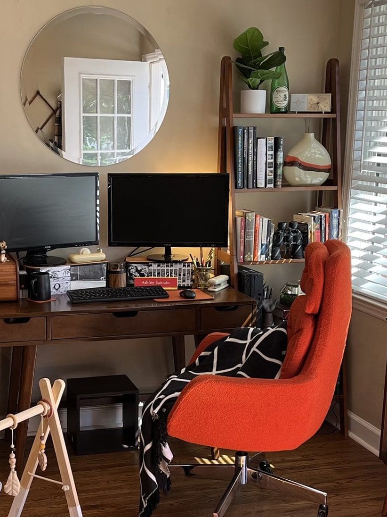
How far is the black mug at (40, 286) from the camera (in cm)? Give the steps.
Edges: (39, 270), (39, 302)
True size ≈ 13.5 cm
Size in the image = 302 − 270 = 32 px
Focal length ≈ 810 px
Depth = focal length × true size / size in the image = 810 × 13.5 / 32 = 341.7 cm
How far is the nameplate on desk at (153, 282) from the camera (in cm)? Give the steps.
Edges: (133, 283), (177, 283)
True size ≈ 20.8 cm
Size in the image = 177 − 133 = 44 px
Depth = focal length × true size / size in the image = 810 × 20.8 / 44 = 382.9 cm
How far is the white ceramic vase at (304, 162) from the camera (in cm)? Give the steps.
Edges: (307, 132), (307, 186)
True size ≈ 25.9 cm
Size in the image = 186 − 132 = 54 px
Depth = focal length × true size / size in the image = 810 × 25.9 / 54 = 388.5 cm
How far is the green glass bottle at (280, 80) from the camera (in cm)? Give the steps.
Edges: (279, 46), (279, 113)
True size ≈ 31.6 cm
Size in the image = 113 − 46 = 67 px
Depth = focal length × true size / size in the image = 810 × 31.6 / 67 = 382.0 cm
